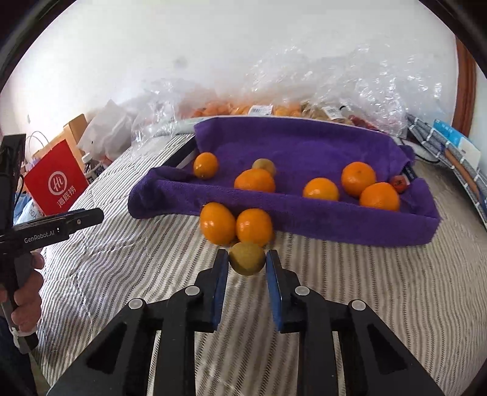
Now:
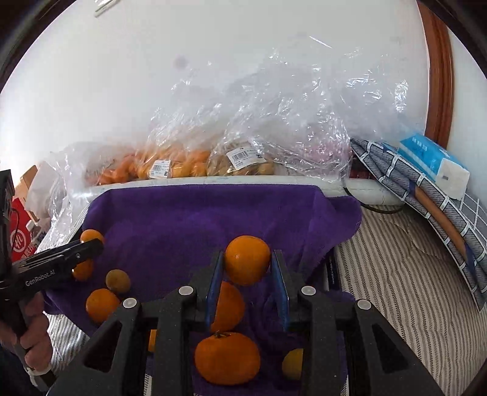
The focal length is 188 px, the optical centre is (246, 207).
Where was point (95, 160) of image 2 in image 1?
[189, 97]
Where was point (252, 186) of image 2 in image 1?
[350, 128]
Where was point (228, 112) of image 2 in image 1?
[316, 80]
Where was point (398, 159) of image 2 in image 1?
[434, 130]
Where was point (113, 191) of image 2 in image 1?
[223, 119]
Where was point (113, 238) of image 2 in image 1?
[227, 153]
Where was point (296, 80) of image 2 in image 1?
[371, 68]
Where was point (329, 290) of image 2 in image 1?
[411, 182]
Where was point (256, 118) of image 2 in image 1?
[341, 88]
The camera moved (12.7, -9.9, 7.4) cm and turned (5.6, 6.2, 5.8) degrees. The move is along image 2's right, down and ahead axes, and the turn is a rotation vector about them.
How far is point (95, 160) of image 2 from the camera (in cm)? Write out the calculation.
Same point in image 1: (189, 97)
Lens distortion: too large to triangulate
Estimated depth ≈ 28.9 cm
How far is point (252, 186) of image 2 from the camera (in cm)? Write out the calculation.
Same point in image 1: (350, 128)
Lens distortion: too large to triangulate
Estimated depth ≈ 22.2 cm
